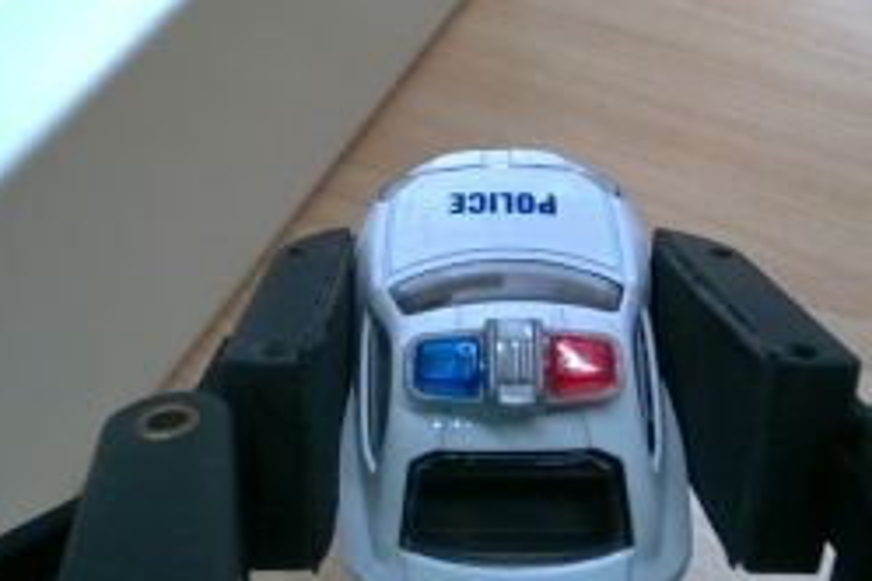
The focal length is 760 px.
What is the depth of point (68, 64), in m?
0.265
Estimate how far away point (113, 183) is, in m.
0.145
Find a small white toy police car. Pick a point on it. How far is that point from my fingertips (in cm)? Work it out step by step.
Where the fingertips would meet: at (496, 306), depth ~ 11.2 cm
Small white toy police car: at (513, 456), depth ~ 8.3 cm
Ahead = object depth - fingertip depth = 8.3 - 11.2 = -2.9 cm
Right of the fingertips ~ 0.0 cm
Down from the fingertips ~ 1.4 cm
Total distance = sqrt(ahead**2 + right**2 + down**2) = sqrt((-2.9)**2 + 0.0**2 + 1.4**2) = 3.2 cm
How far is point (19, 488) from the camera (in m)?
0.161
